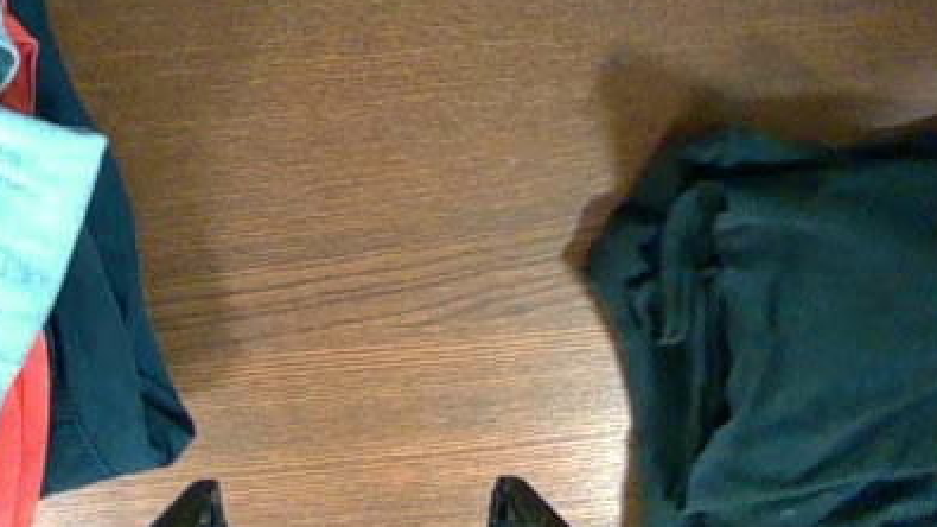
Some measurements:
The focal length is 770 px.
**Looking at this shot, are the fingertips on the left side of the navy garment at x=110, y=352?
Options: No | Yes**
No

**Would the fingertips go beyond being level with the navy garment at x=110, y=352 if the gripper moved 0.09 meters the way it points?
Options: Yes | No**
No

